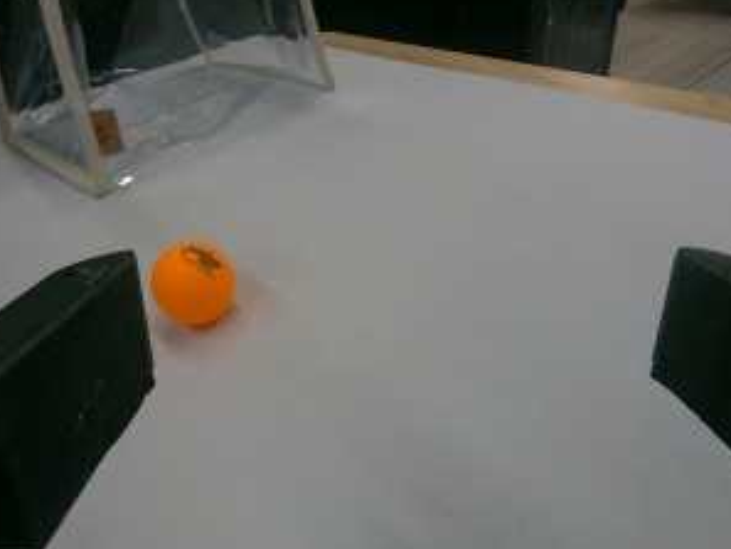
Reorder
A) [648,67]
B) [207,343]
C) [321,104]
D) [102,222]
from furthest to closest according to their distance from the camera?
1. [648,67]
2. [321,104]
3. [102,222]
4. [207,343]

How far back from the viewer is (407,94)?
1.593ft

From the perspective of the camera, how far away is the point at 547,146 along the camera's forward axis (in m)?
0.376

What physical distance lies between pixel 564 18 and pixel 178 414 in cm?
237.9

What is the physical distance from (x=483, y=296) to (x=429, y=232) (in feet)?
0.206

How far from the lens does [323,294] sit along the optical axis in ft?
0.907

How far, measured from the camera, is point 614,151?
36.0 cm

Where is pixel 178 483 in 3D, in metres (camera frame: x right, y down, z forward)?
(-0.070, 0.078, 0.199)

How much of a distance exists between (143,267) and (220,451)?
0.487 ft

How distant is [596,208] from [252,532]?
249 mm

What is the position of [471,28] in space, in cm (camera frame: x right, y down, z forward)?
(37.2, -86.3, 188.0)

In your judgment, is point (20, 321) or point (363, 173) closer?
point (20, 321)

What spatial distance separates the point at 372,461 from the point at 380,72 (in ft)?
1.425

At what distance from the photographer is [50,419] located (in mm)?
65

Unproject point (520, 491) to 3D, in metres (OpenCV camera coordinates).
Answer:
(0.053, 0.074, 0.181)

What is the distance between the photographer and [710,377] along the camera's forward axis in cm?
8.2

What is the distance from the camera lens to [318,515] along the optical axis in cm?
18.3

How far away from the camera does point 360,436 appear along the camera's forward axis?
0.206m

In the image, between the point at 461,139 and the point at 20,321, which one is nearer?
the point at 20,321

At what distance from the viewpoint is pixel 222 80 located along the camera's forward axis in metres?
0.581

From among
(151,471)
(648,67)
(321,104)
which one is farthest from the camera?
(648,67)

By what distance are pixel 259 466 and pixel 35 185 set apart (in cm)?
34.4

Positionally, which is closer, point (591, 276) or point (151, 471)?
point (151, 471)
